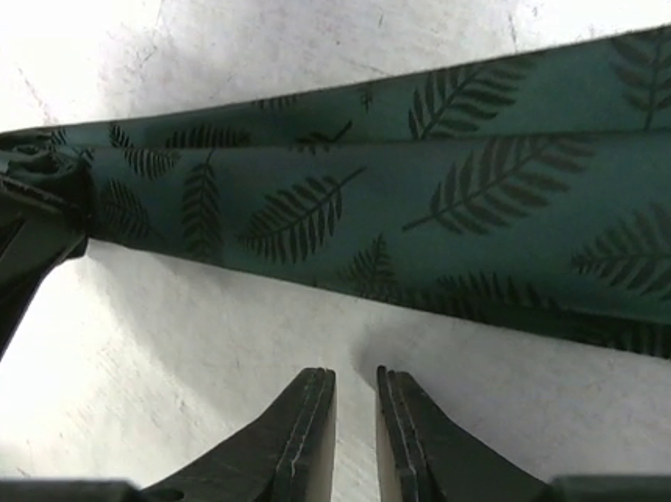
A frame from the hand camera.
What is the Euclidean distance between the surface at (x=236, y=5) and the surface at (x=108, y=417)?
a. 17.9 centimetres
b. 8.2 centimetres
a. 17.9 centimetres
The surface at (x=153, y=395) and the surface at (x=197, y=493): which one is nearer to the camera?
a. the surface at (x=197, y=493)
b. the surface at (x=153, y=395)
a. the surface at (x=197, y=493)
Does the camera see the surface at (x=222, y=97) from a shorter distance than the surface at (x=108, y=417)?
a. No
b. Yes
b. Yes
